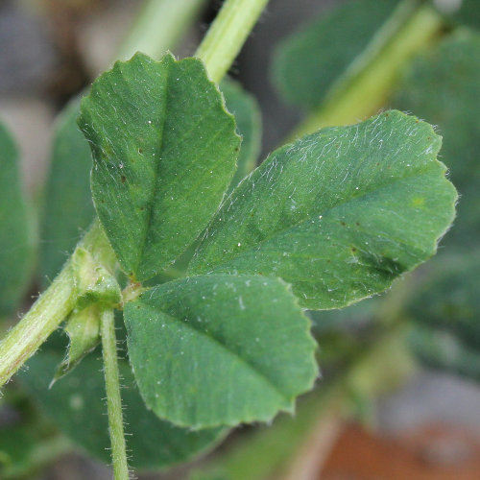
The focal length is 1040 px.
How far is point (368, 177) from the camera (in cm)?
5.3
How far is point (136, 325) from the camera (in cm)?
5.3
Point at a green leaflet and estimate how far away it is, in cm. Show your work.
Pixel: (337, 211)
Edges: (189, 267), (444, 171)
Apparent span = √((444 - 189)² + (267 - 171)²) = 272 px
Actual span ≈ 1.4 cm
Depth = focal length × actual span / apparent span = 1040 × 1.4 / 272 = 5.4 cm
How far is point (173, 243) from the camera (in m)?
0.06
